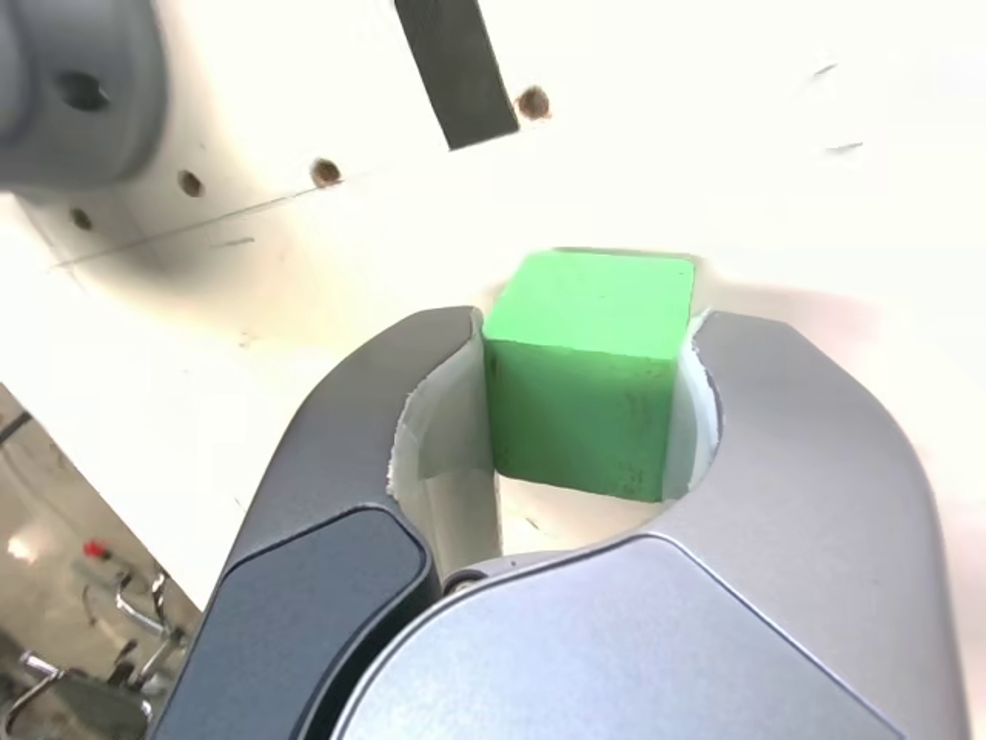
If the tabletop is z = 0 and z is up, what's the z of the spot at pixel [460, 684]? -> Around 12.4 cm.
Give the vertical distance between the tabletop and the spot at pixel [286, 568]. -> Around 11.5 cm.
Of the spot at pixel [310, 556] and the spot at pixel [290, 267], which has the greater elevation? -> The spot at pixel [310, 556].
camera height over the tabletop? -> Around 14.7 cm.
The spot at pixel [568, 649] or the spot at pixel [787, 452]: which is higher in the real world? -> The spot at pixel [568, 649].
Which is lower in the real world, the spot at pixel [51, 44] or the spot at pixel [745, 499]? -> The spot at pixel [51, 44].
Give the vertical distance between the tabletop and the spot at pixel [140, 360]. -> Around 0.0 cm.
